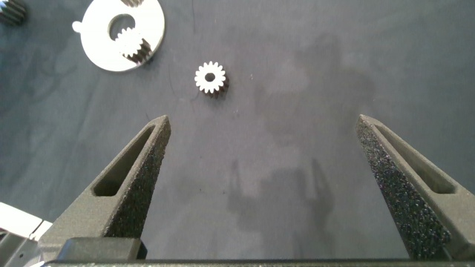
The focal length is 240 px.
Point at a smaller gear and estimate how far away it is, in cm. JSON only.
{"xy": [210, 78], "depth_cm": 32.6}
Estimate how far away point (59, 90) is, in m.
0.39
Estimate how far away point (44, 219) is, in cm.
36.1
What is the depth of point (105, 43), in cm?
37.0
